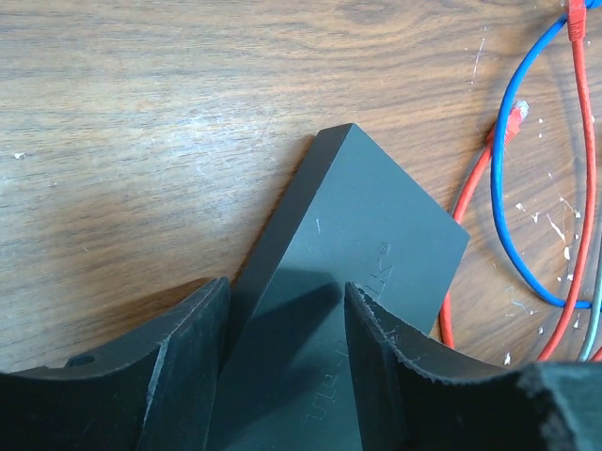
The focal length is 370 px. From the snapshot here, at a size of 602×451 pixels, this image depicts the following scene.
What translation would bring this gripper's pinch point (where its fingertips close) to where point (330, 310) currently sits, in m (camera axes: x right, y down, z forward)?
(0.018, 0.010, 0.005)

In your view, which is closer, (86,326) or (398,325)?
(398,325)

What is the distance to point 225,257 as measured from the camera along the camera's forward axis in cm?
15.7

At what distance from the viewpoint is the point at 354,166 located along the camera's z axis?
0.500 feet

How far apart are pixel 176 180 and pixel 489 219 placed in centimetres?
20.5

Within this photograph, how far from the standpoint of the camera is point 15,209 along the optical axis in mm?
120

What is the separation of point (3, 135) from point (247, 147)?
0.275 ft

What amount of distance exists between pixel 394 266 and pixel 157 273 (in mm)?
102

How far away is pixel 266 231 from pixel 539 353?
0.874 feet

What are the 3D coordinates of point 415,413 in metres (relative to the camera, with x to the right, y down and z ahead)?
(0.016, 0.027, 0.053)

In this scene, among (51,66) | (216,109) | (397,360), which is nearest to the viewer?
(397,360)

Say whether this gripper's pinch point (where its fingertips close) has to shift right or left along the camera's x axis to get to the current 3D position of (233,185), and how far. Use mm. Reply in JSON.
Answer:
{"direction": "left", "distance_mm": 23}

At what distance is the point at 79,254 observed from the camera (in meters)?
0.130

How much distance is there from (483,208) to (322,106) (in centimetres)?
13.8

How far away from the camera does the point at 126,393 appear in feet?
0.194

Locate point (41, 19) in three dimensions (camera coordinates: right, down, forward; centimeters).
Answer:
(-8.8, -6.9, 12.0)

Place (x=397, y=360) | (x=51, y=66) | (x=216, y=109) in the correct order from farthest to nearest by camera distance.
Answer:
(x=216, y=109) → (x=51, y=66) → (x=397, y=360)

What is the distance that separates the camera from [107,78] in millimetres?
130

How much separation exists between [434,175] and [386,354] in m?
0.163

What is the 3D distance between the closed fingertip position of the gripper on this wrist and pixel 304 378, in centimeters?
3.8

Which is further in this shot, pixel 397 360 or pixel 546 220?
pixel 546 220

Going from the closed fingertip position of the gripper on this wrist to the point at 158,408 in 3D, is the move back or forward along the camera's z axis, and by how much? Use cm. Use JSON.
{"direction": "back", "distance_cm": 7.6}

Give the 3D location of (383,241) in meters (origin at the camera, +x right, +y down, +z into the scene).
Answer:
(0.034, 0.006, 0.164)

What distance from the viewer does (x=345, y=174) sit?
15.1cm

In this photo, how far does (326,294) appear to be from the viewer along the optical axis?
15.2cm

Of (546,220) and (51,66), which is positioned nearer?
(51,66)

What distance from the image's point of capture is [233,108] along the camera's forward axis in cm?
15.4
